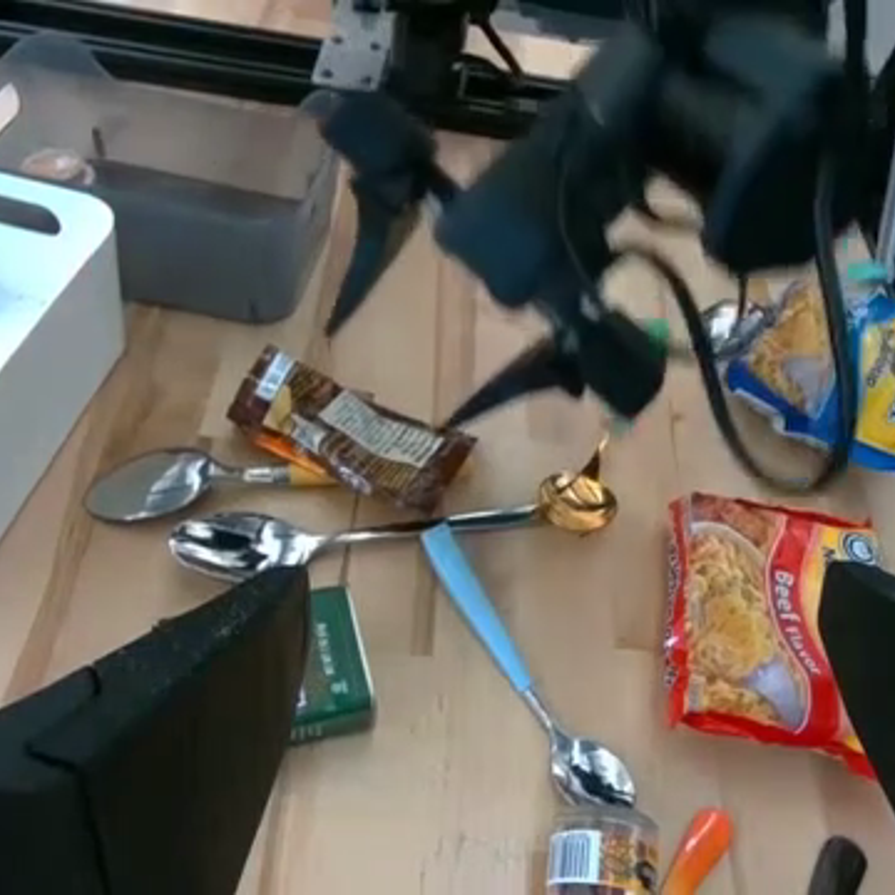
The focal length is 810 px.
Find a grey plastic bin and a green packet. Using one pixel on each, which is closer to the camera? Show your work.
Grey plastic bin: pixel (210, 170), depth ≈ 55.5 cm
Green packet: pixel (336, 682), depth ≈ 32.5 cm
Comparison: 32.5 < 55.5
Closer: green packet
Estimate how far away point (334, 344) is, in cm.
47.9
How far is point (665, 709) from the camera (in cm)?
37.4
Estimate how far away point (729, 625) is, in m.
0.37
